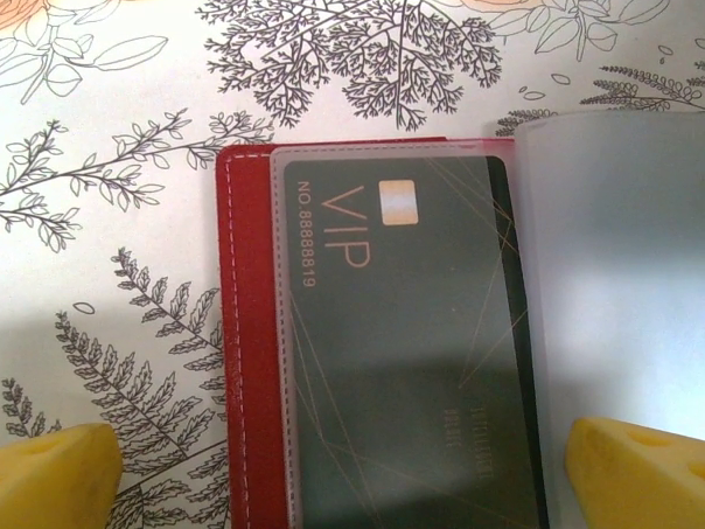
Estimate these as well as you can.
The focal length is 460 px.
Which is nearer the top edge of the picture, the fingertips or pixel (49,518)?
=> the fingertips
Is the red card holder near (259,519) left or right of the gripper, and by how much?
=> 0.017 m to the left
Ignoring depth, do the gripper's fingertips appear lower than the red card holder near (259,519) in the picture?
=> no
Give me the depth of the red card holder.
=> 0.092 m
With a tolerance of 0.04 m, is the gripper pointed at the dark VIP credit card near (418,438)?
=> yes
